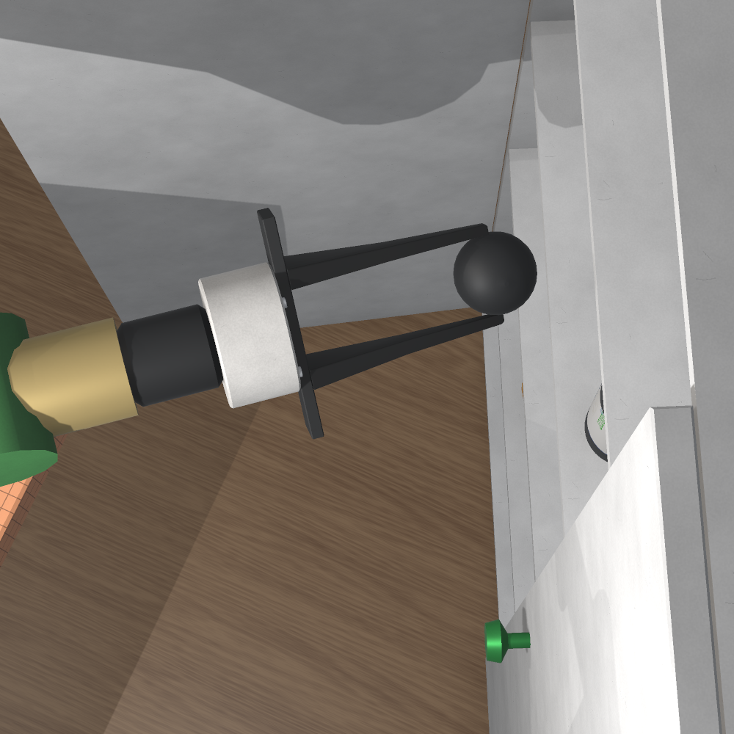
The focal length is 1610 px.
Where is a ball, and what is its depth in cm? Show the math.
Pixel: (495, 273)
Edge pixels: (453, 273), (536, 273)
Span in the image = 536 - 453 = 83 px
Real span ≈ 3.9 cm
Distance = focal length × real span / span in the image = 1610 × 3.9 / 83 = 75.7 cm
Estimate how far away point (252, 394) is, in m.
0.739
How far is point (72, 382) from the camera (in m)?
0.719
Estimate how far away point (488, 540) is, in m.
1.576
